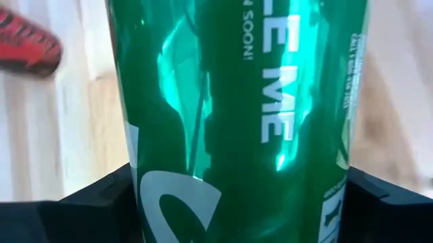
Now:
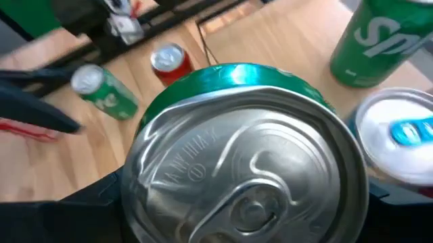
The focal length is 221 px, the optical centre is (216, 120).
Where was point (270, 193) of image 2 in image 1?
out of view
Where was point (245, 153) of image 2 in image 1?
out of view
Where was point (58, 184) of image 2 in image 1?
out of view
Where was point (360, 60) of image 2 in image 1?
out of view
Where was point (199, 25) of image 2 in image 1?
out of view
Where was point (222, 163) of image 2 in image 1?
out of view
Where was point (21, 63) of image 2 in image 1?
out of view
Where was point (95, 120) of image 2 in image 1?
out of view
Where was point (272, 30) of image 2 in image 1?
out of view
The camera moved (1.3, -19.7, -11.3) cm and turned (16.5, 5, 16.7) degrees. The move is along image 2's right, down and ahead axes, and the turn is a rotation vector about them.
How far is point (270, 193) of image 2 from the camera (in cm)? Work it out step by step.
Same point in image 1: out of view, so can't triangulate
Estimated depth ≈ 6.2 cm
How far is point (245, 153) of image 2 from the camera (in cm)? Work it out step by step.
Same point in image 1: out of view, so can't triangulate
Estimated depth ≈ 6.3 cm
